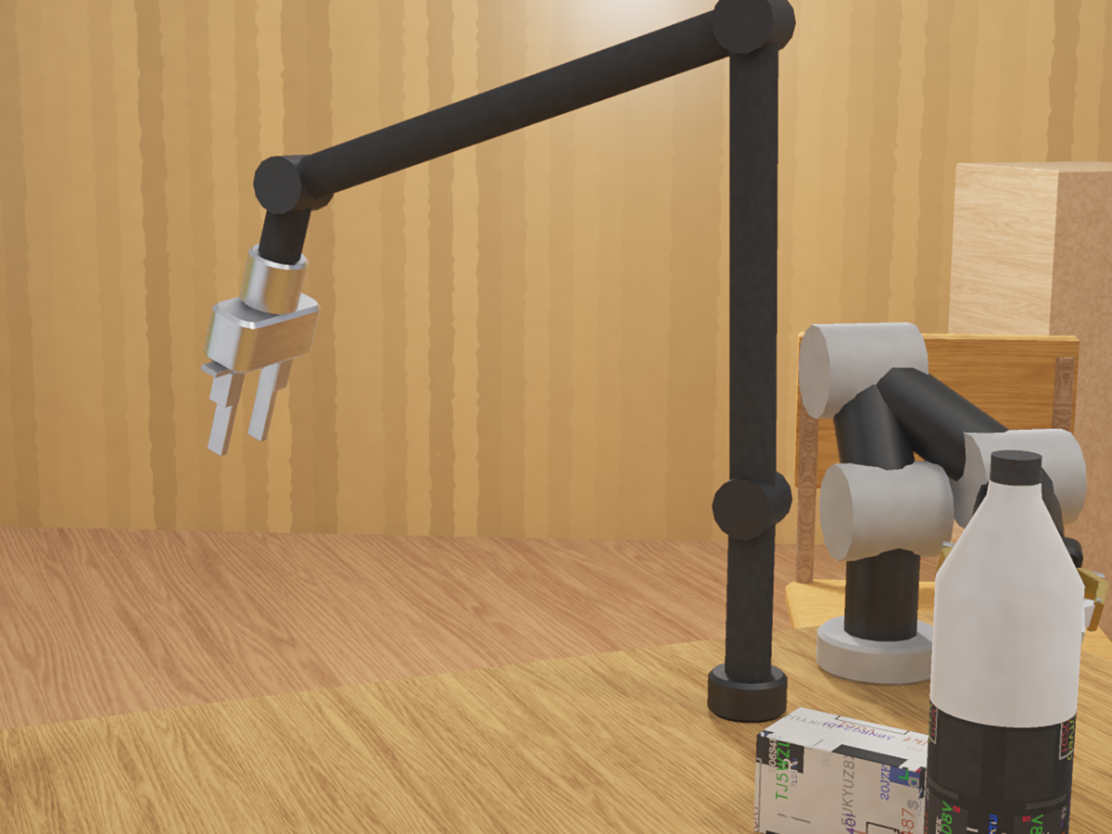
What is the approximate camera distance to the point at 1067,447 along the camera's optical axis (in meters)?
1.566

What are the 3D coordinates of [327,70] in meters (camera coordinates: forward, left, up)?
(4.645, 0.600, 0.909)

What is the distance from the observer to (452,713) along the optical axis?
150.9cm

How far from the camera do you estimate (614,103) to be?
15.142 feet

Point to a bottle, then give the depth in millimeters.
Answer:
(1004, 666), 1044 millimeters

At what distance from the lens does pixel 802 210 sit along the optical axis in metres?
4.637

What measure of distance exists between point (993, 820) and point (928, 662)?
1.759ft

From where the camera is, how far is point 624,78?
1.451 meters

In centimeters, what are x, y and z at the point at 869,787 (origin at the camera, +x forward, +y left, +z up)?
(121.6, -21.6, -25.5)

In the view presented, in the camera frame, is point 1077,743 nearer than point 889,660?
Yes

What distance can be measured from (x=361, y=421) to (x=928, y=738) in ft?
12.448

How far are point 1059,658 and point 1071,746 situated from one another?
6.4 centimetres

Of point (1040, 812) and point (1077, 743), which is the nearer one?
point (1040, 812)

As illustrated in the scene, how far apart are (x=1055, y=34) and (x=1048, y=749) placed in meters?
3.785

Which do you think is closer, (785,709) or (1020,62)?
(785,709)

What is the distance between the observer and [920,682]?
5.231ft

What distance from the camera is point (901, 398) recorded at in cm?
160.8

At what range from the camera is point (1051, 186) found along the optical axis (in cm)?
348.7
